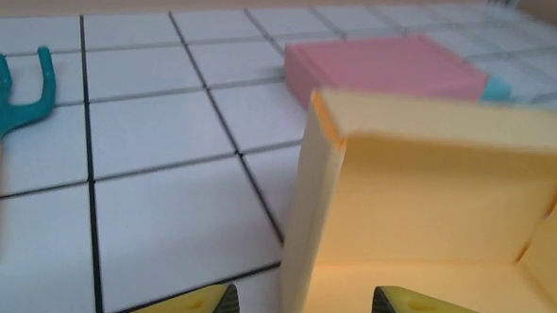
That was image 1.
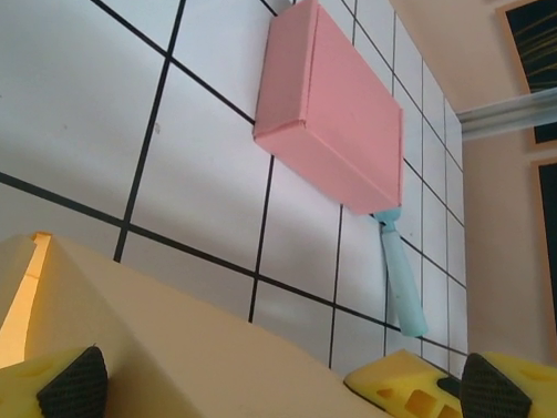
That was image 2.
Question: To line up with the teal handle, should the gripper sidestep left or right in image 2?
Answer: right

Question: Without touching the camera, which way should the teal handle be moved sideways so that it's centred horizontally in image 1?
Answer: right

